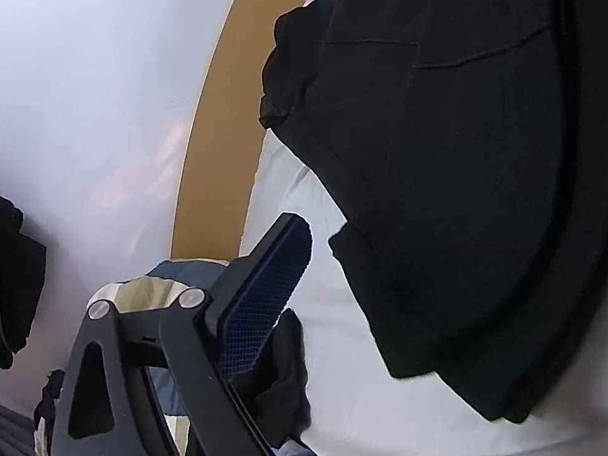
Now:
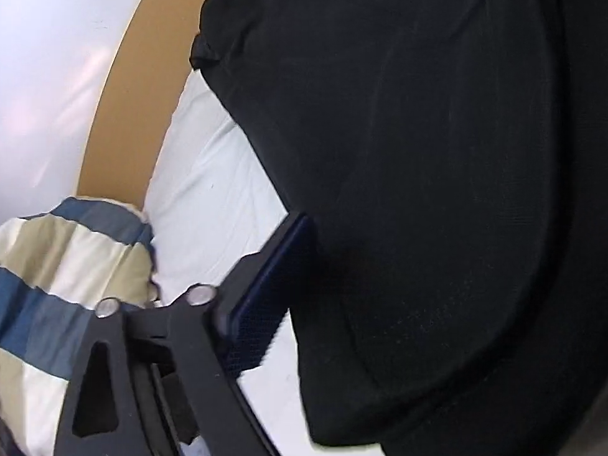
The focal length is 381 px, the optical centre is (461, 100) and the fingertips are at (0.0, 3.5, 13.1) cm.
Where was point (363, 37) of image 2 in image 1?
[390, 68]
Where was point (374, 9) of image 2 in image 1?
[394, 43]
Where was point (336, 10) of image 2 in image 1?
[368, 51]
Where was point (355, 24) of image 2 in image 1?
[383, 59]
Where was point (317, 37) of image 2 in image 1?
[358, 77]
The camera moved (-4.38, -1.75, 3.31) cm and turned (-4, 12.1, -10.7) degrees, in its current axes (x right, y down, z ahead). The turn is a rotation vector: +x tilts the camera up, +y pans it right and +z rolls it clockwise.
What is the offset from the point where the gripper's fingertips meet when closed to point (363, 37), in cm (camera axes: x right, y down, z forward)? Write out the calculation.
Match in image 1: (390, 68)
Lens distortion: small
Corrected for the turn = (390, 68) rotated by (4, -12.1, 10.7) degrees = (312, 17)
Shift in x = 312 − 363 = -51 px
Pixels from centre = 312 − 461 = -149 px
Depth = (focal length × move right − pixels from centre × move ahead) / shift = (381 × (-4.38) − (-149) × 3.31) / (-51) = (-1668.78 − (-493.19)) / (-51) = -1175.59 / (-51) = 23.1 cm
Right of the camera ≈ -6.1 cm
Down from the camera ≈ -4.0 cm
From the fingertips = (right, down, depth) − fingertips = (-6.1, -4.0, 23.1) − (0.0, 3.5, 13.1) = (-6.1, -7.5, 10.0) cm
Between the fingers? no
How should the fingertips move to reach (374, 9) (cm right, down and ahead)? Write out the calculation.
Match in image 1: (394, 43)
Lens distortion: small
Corrected for the turn = (394, 43) rotated by (4, -12.1, 10.7) degrees = (321, -9)
Shift in x = 321 − 374 = -53 px
Pixels from centre = 321 − 461 = -140 px
Depth = (focal length × move right − pixels from centre × move ahead) / shift = (381 × (-4.38) − (-140) × 3.31) / (-53) = (-1668.78 − (-463.4)) / (-53) = -1205.38 / (-53) = 22.7 cm
Right of the camera ≈ -5.4 cm
Down from the camera ≈ -5.7 cm
From the fingertips = (right, down, depth) − fingertips = (-5.4, -5.7, 22.7) − (0.0, 3.5, 13.1) = (-5.4, -9.2, 9.6) cm
Between the fingers? no
